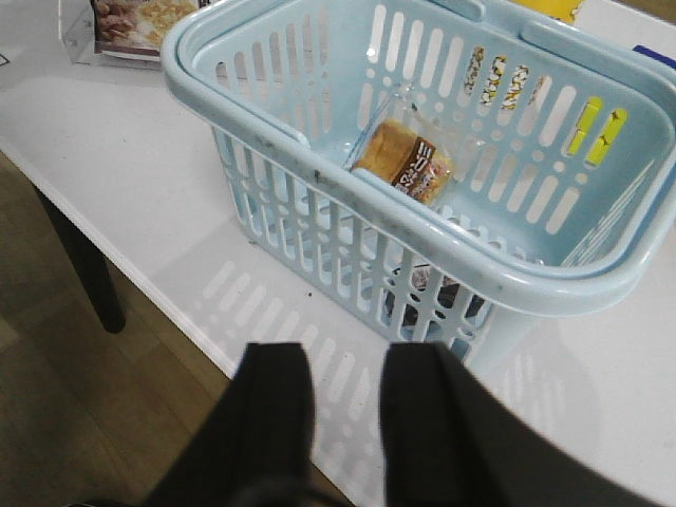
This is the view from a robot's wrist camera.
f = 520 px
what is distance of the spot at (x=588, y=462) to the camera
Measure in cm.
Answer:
37.1 cm or so.
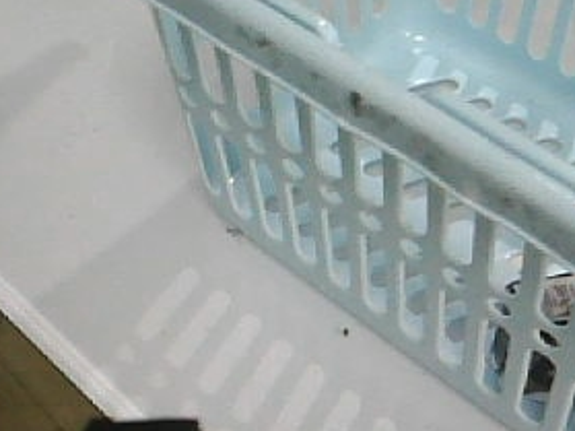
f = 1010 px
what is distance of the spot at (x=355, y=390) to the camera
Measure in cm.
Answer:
42.5 cm or so.
